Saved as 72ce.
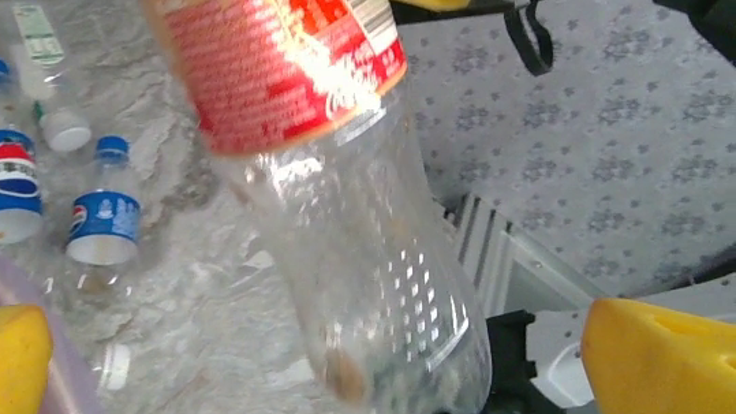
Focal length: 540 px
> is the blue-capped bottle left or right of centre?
left
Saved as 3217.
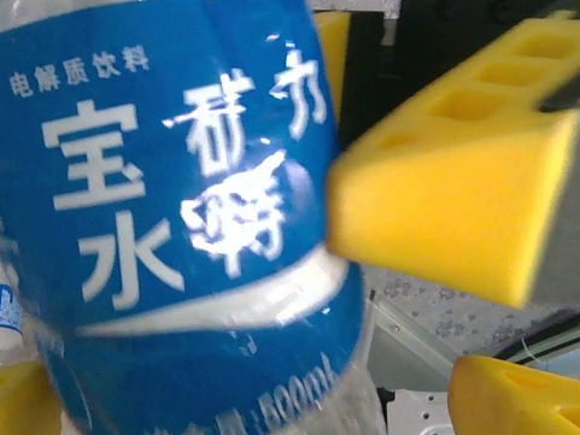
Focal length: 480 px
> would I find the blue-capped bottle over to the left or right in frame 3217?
left
